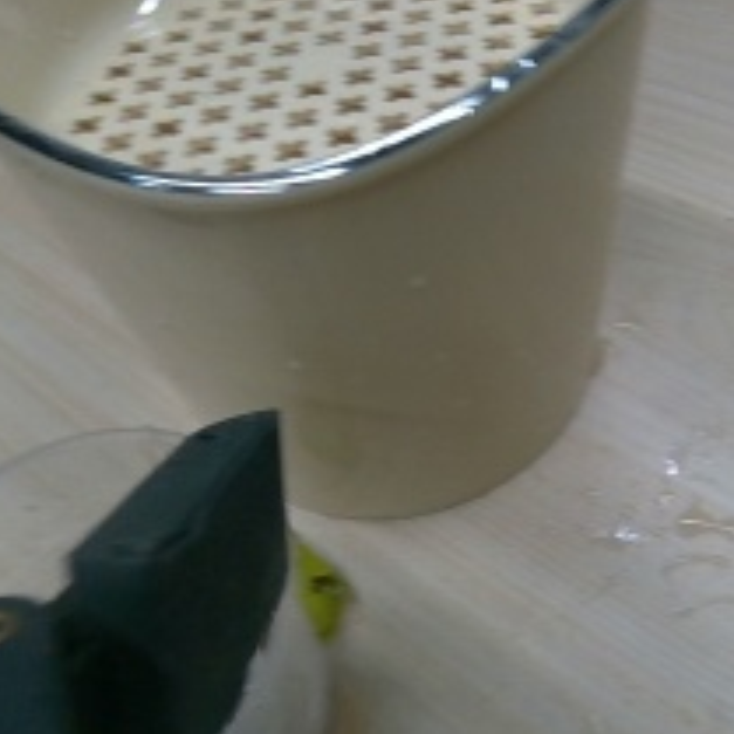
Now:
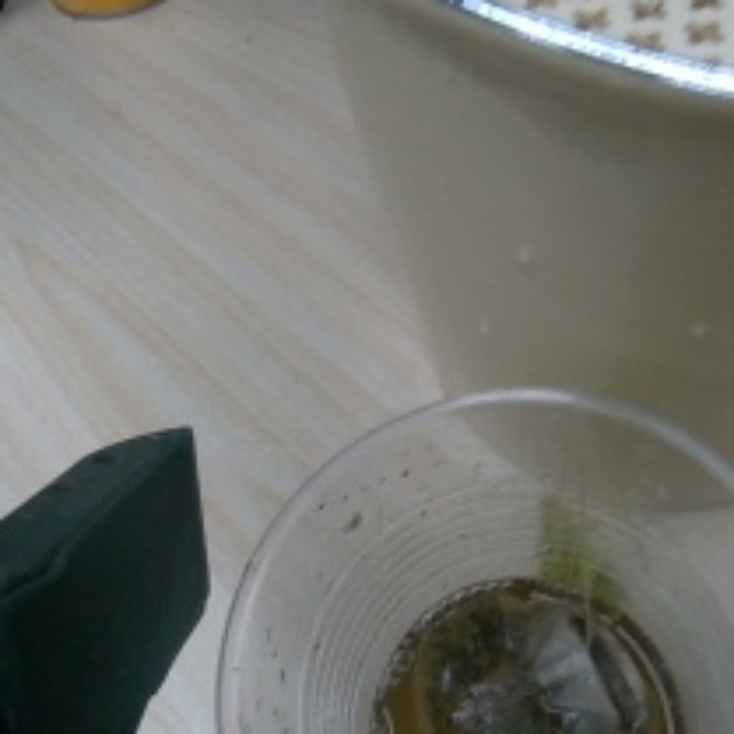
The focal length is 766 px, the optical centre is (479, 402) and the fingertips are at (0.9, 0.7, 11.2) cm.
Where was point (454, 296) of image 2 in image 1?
[157, 352]
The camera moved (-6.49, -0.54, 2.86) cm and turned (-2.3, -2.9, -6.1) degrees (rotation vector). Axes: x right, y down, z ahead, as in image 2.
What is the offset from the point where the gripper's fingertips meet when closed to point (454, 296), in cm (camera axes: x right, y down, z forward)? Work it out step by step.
Same point in image 1: (157, 352)
Lens distortion: small
With the camera's turn undone = (157, 352) rotated by (2.3, 2.9, 6.1) degrees = (209, 291)
Parallax in x = 209 − 454 = -245 px
Pixels from centre = 209 − 479 = -270 px
Depth = (focal length × move right − pixels from centre × move ahead) ÷ parallax = (766 × (-6.49) − (-270) × 2.86) ÷ (-245) = (-4971.34 − (-772.2)) ÷ (-245) = -4199.14 ÷ (-245) = 17.1 cm
Right of the camera = (x − centre x) × depth ÷ focal length = (454 − 479) × 17.1 ÷ 766 = -0.6 cm
Down from the camera = (y − centre y) × depth ÷ focal length = (296 − 402) × 17.1 ÷ 766 = -2.4 cm
Offset = (right, down, depth) − fingertips = (-0.6, -2.4, 17.1) − (0.9, 0.7, 11.2) = (-1.5, -3.1, 5.9) cm
Between the fingers? no
